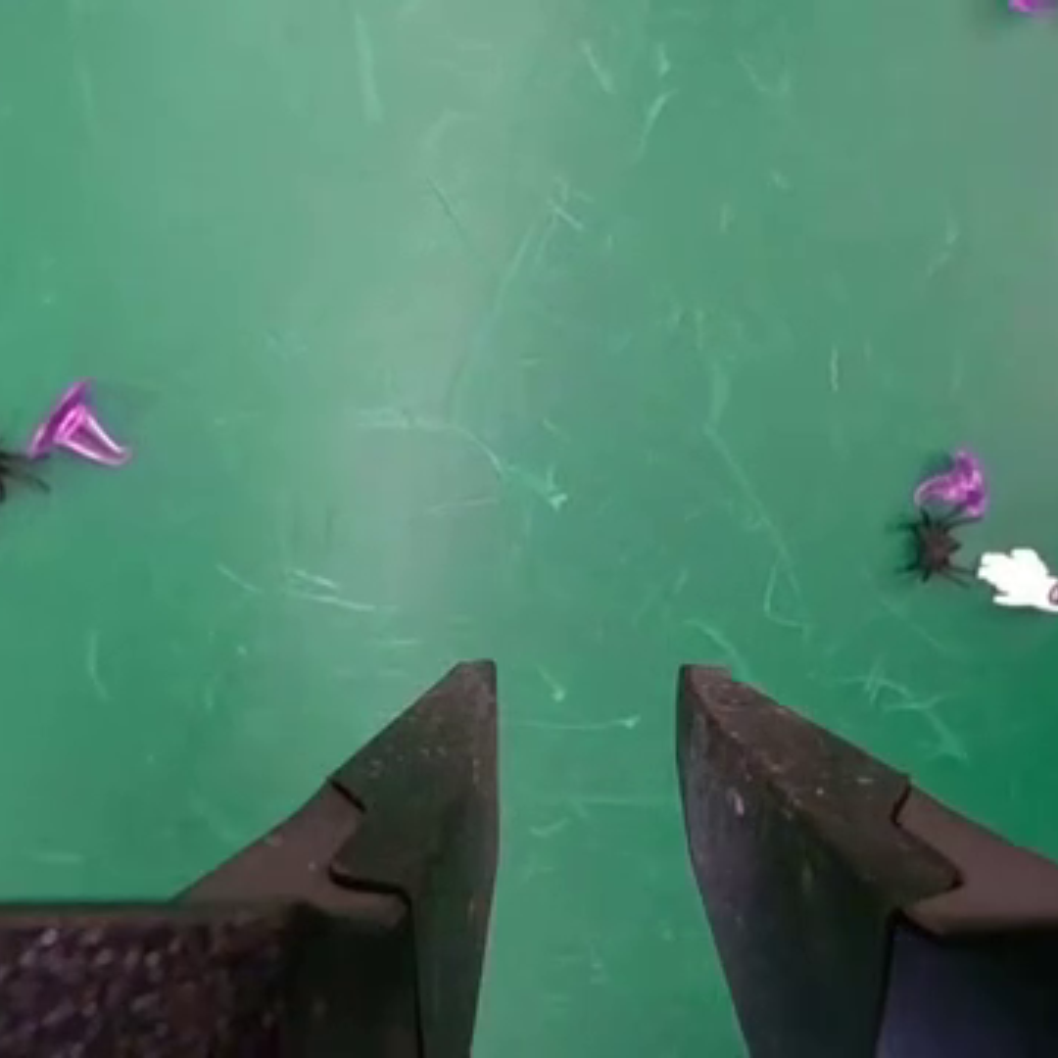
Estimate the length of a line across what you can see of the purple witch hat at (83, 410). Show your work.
Real size: about 1.9 cm
Endpoints: (79, 453), (86, 380)
Size in pixels = sqrt((86 - 79)^2 + (453 - 380)^2) = 73 px
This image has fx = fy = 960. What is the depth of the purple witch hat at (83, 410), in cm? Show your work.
Depth = focal length * real size / size in pixels = 960 * 1.9 / 73 = 25.0 cm
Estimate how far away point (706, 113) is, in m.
0.306
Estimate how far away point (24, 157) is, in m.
0.242
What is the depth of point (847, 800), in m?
0.072
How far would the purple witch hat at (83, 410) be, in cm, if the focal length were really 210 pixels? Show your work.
Depth = focal length * real size / size in pixels = 210 * 1.9 / 73 = 5.5 cm
